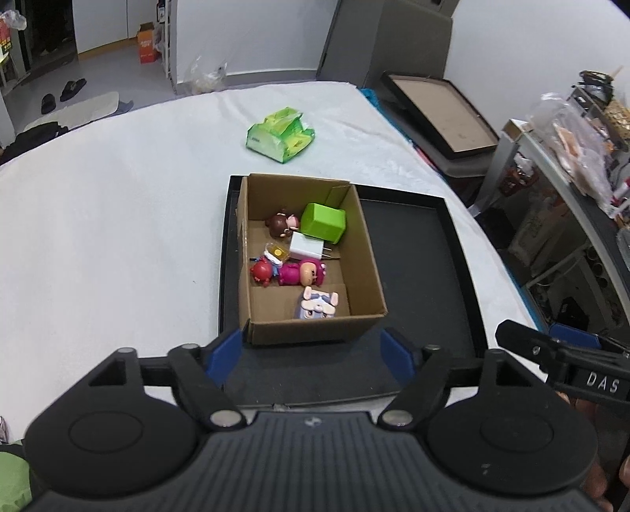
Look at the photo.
The camera sees the spot at column 388, row 105 at a depth of 32.5 in.
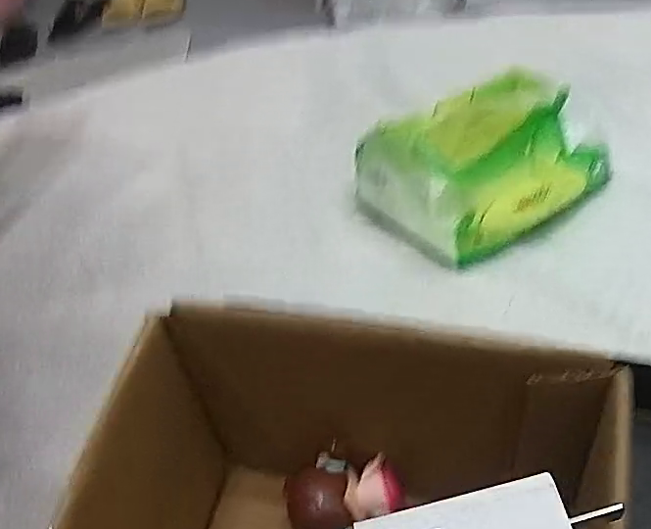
The camera sees the spot at column 573, row 239 at a depth of 15.4 in.
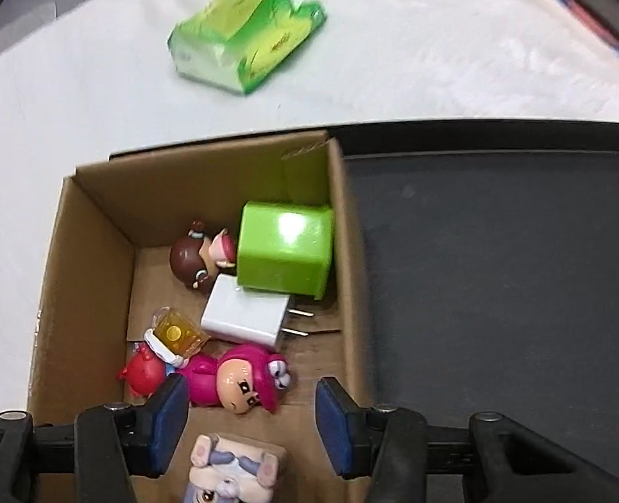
The camera sees the spot at column 321, row 173 at a depth of 10.2 in.
